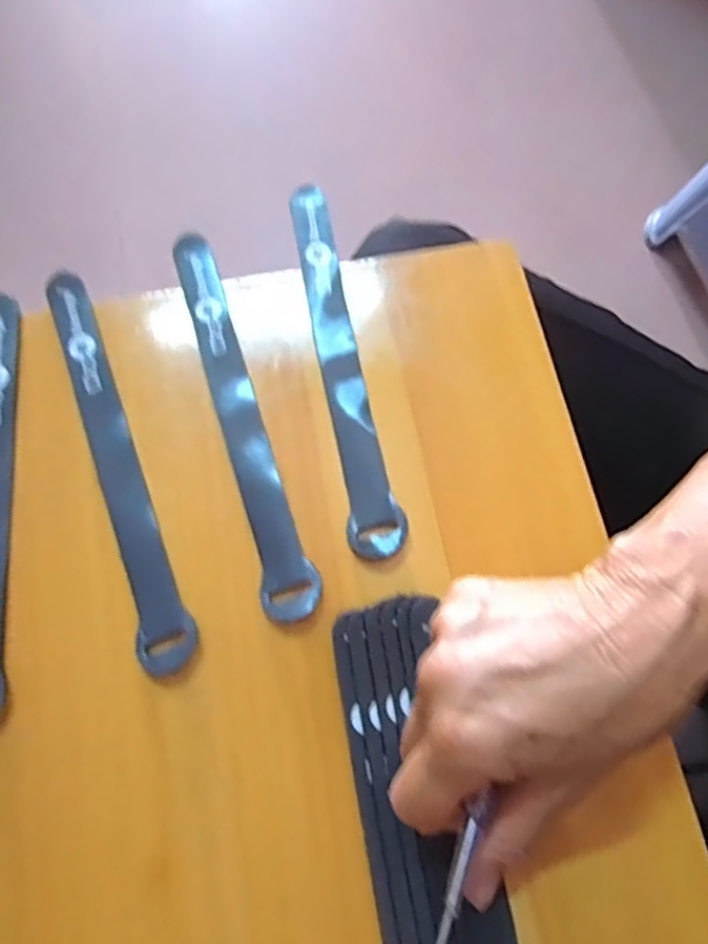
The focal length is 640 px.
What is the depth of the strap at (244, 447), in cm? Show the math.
Endpoints: (199, 236), (298, 622)
True span: about 18.8 cm
Span in pixels = sqrt((298 - 199)^2 + (622 - 236)^2) = 398 px
Distance from the camera = focal length * true span / span in pixels = 640 * 18.8 / 398 = 30.2 cm
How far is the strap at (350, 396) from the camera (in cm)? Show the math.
Endpoints: (318, 188), (383, 561)
True span: about 18.4 cm
Span in pixels = sqrt((383 - 318)^2 + (561 - 188)^2) = 379 px
Distance from the camera = focal length * true span / span in pixels = 640 * 18.4 / 379 = 31.1 cm
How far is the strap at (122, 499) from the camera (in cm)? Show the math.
Endpoints: (74, 274), (175, 675)
True span: about 19.1 cm
Span in pixels = sqrt((175 - 74)^2 + (675 - 274)^2) = 414 px
Distance from the camera = focal length * true span / span in pixels = 640 * 19.1 / 414 = 29.5 cm
